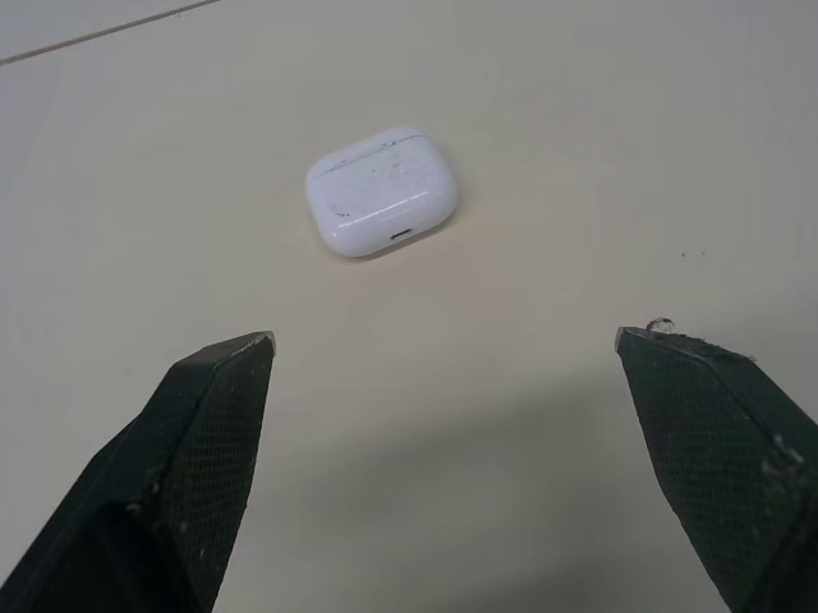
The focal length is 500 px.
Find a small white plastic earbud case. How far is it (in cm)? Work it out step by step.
Location: (385, 190)
Edge pixels: (315, 218), (446, 164)
Span in pixels = √((446 - 315)² + (218 - 164)²) = 142 px
True span ≈ 4.9 cm
Depth = focal length · true span / span in pixels = 500 · 4.9 / 142 = 17.3 cm
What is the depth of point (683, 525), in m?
0.08
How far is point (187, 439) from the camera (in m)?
0.06
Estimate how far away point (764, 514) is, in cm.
6.1
